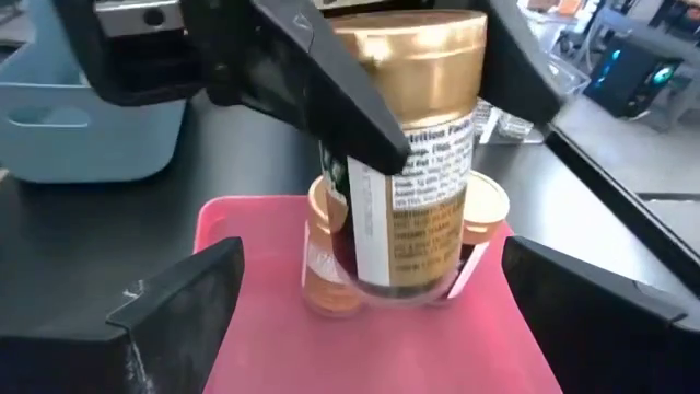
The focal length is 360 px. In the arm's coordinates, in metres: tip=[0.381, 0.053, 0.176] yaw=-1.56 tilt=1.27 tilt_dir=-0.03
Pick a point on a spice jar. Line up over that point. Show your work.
Spice jar: at (421, 142)
Where the gripper would land: (383, 254)
Offset right in the picture ≈ 0.006 m
Offset up in the picture ≈ 0.013 m
Picture right, in the arm's axes = (cos(yaw), sin(yaw)) = (cos(-1.56), sin(-1.56)) = (0.011, -1.000)
Picture up, in the arm's axes = (-sin(yaw), cos(yaw)) = (1.000, 0.011)
Move = offset right · picture right + offset up · picture up = 0.006 · (0.011, -1.000) + 0.013 · (1.000, 0.011) = (0.013, -0.006) m
Goal = tip + move = (0.381, 0.053) + (0.013, -0.006) = (0.394, 0.047) m
Length of the move = √(0.013² + (-0.006)²) = 0.014 m
Lined up before the move (within 0.02 m)? 0.014 < 0.02, so yes
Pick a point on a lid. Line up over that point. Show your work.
Lid: at (428, 68)
Where the gripper would land: (383, 254)
Offset right in the picture ≈ 0.003 m
Offset up in the picture ≈ 0.016 m
Picture right, in the arm's axes = (cos(yaw), sin(yaw)) = (cos(-1.56), sin(-1.56)) = (0.011, -1.000)
Picture up, in the arm's axes = (-sin(yaw), cos(yaw)) = (1.000, 0.011)
Move = offset right · picture right + offset up · picture up = 0.003 · (0.011, -1.000) + 0.016 · (1.000, 0.011) = (0.016, -0.003) m
Goal = tip + move = (0.381, 0.053) + (0.016, -0.003) = (0.397, 0.050) m
Length of the move = √(0.016² + (-0.003)²) = 0.016 m
Lined up before the move (within 0.02 m)? 0.016 < 0.02, so yes
